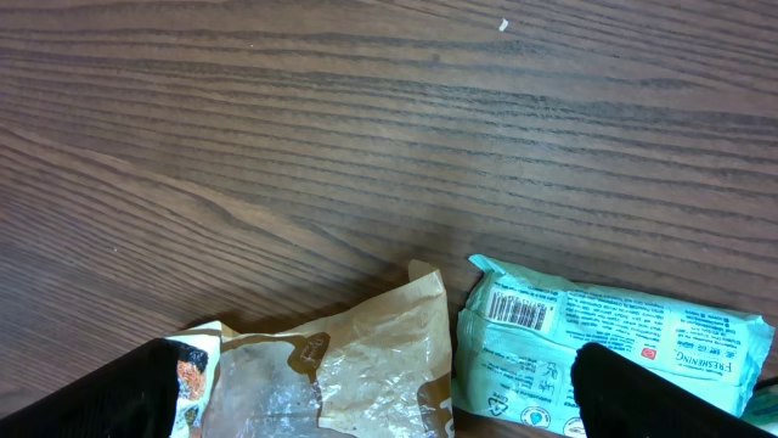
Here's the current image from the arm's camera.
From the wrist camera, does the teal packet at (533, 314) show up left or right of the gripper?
Pretty sure it's right.
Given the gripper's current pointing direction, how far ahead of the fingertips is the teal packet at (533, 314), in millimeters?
That'd be 74 millimeters.
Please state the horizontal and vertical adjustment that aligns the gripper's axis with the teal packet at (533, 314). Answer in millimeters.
Go 67 millimeters to the right and 44 millimeters down.
